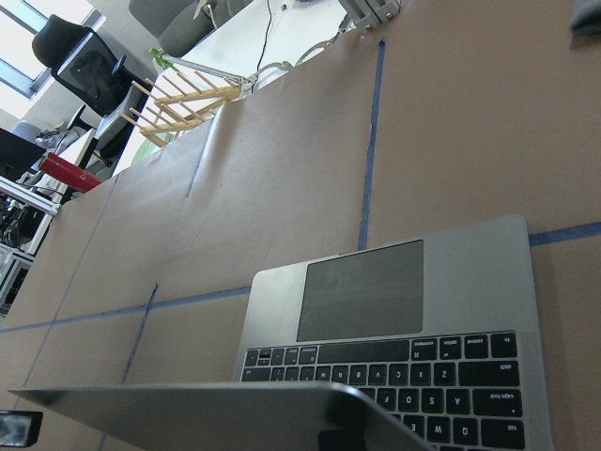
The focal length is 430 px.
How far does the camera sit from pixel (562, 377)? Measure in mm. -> 271
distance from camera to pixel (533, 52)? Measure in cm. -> 41.1
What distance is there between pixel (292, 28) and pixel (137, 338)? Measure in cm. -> 80.4
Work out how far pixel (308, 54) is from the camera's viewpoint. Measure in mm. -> 930
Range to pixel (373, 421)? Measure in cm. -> 13.3
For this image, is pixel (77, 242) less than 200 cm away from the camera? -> Yes
